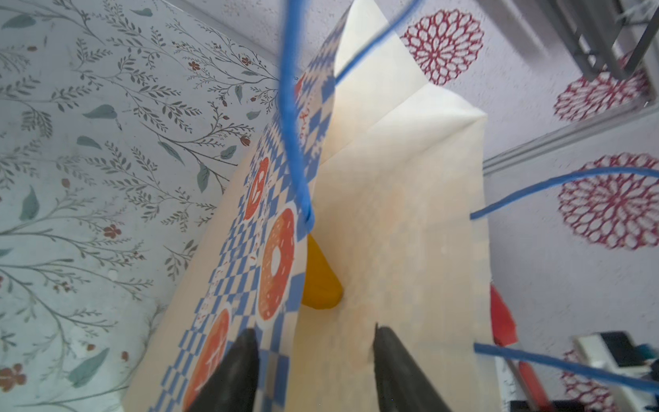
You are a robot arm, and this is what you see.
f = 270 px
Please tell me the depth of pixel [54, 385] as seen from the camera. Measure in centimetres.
22.9 centimetres
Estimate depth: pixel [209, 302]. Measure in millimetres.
184 millimetres
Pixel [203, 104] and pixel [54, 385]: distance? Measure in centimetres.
32.6 centimetres
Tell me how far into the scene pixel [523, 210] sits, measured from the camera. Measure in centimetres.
78.2 centimetres
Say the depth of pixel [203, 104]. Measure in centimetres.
37.8 centimetres
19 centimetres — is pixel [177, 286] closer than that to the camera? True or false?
False
